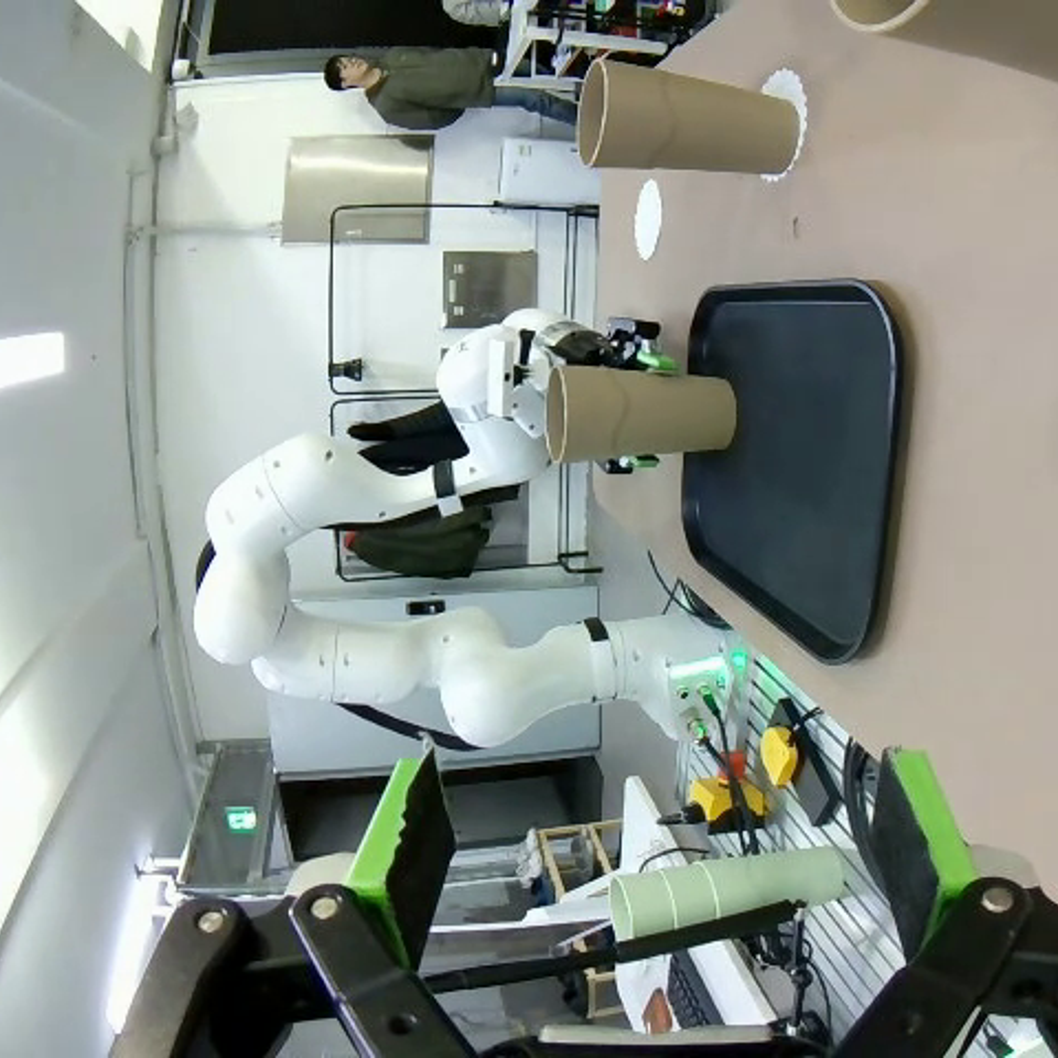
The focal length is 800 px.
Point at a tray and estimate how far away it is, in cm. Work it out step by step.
Pixel: (785, 512)
Endpoints: (783, 629), (800, 283)
Size in pixels = sqrt((800 - 783)^2 + (629 - 283)^2) = 346 px
Real size: about 26.3 cm
Depth = focal length * real size / size in pixels = 800 * 26.3 / 346 = 60.8 cm
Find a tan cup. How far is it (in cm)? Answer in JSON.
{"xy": [644, 120], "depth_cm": 50.3}
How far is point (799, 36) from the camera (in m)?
0.53
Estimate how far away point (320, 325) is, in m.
3.93
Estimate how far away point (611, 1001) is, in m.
1.65
